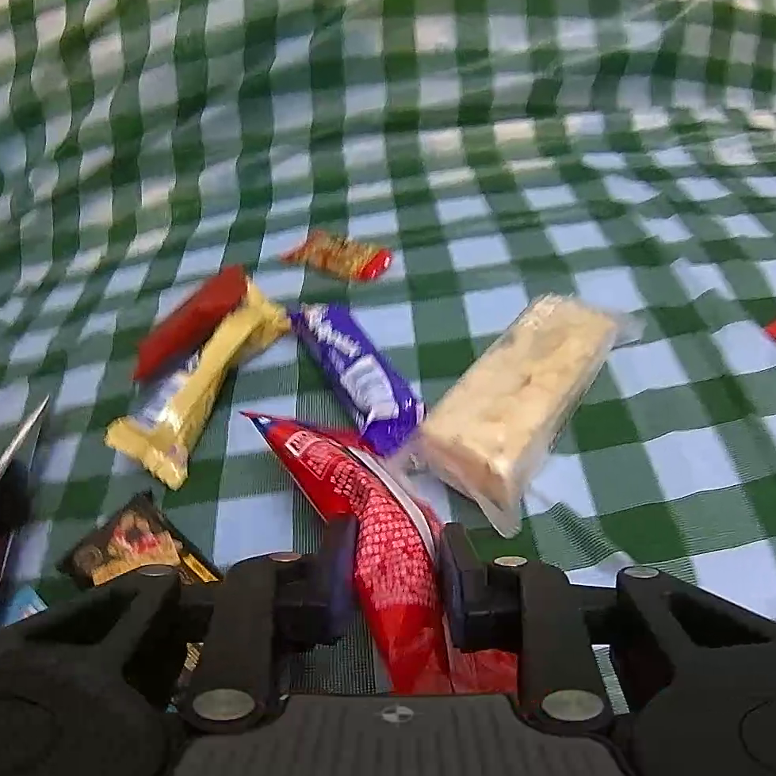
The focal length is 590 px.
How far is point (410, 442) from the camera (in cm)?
22.3
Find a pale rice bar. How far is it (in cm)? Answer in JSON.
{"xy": [517, 410], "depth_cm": 20.7}
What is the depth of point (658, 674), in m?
0.065
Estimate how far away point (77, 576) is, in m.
0.202
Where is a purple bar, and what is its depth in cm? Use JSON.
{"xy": [358, 379], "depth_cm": 24.4}
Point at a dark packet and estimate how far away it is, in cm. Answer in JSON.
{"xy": [136, 545], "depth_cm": 20.2}
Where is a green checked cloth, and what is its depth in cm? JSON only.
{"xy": [723, 498], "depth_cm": 19.1}
